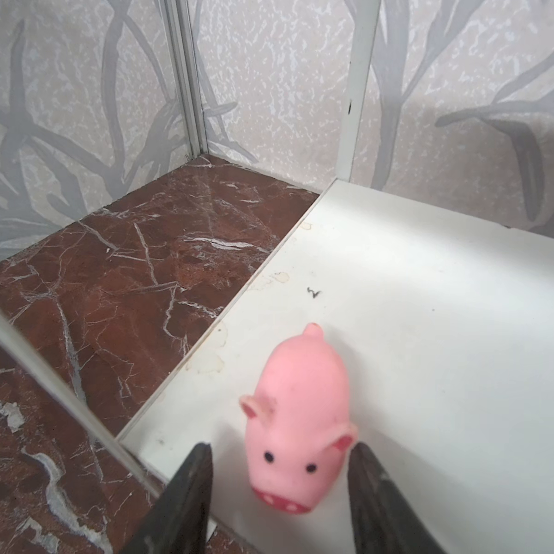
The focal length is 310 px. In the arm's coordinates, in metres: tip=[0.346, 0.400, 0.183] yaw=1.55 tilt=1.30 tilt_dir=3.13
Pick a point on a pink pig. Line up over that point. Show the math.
Pink pig: pixel (301, 433)
Where the gripper would land: (272, 457)
Error right in the image: about 0.009 m
Error up in the image: about -0.001 m
Image right, in the arm's axes = (cos(yaw), sin(yaw)) = (cos(1.55), sin(1.55)) = (0.021, 1.000)
Image up, in the arm's axes = (-sin(yaw), cos(yaw)) = (-1.000, 0.021)
Move = error right * image right + error up * image up = 0.009 * (0.021, 1.000) + (-0.001) * (-1.000, 0.021) = (0.001, 0.009) m
Target = tip + move = (0.346, 0.400) + (0.001, 0.009) = (0.347, 0.409) m
Distance to move = sqrt(0.001^2 + 0.009^2) = 0.009 m
Lined up before the move (within 0.02 m)? 0.009 < 0.02, so yes
